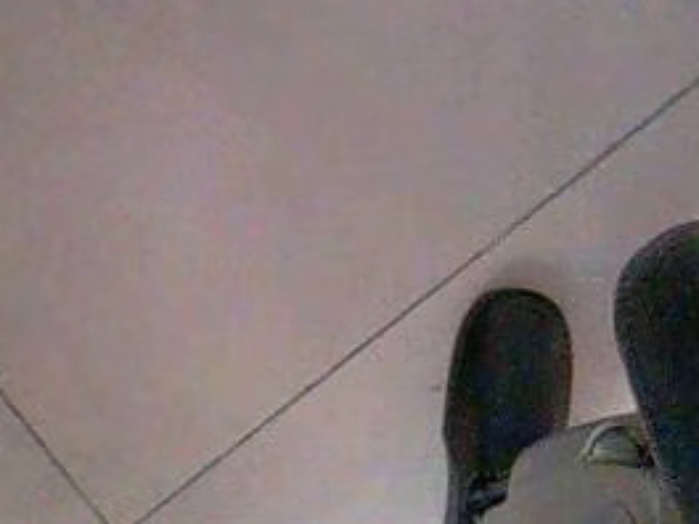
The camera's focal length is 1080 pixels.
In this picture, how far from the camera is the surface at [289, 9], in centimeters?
62 cm

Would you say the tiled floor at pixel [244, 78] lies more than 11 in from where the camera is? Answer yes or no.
yes

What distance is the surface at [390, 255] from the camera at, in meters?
0.62 m

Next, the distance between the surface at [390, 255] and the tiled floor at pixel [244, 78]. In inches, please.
5 in

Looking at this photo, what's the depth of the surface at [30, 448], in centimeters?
62 cm

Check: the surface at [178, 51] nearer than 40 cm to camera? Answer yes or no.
no

